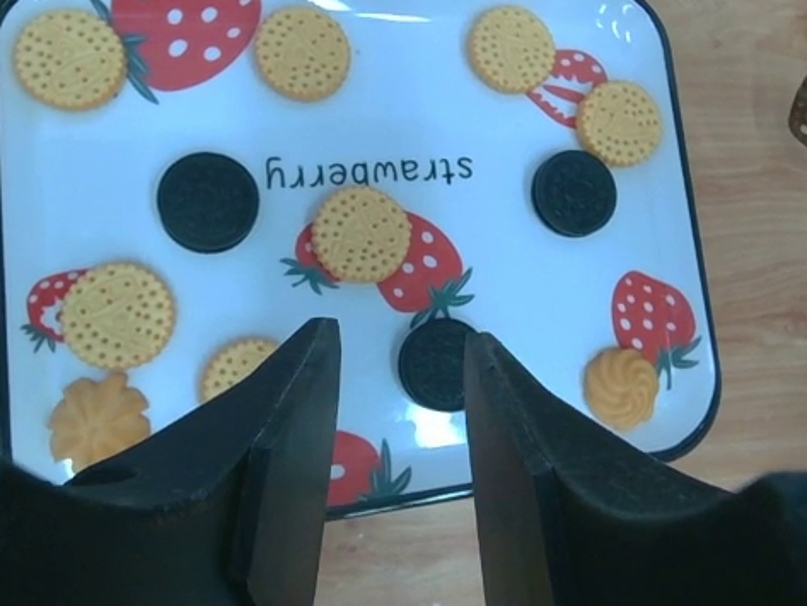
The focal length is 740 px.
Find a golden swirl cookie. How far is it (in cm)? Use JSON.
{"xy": [623, 384], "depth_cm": 37.8}
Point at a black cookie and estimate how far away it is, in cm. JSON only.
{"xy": [207, 198], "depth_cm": 34.6}
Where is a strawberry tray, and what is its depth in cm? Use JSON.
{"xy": [418, 134], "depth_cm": 38.3}
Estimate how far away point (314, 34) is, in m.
0.371
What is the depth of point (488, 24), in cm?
39.4
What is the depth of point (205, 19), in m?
0.362
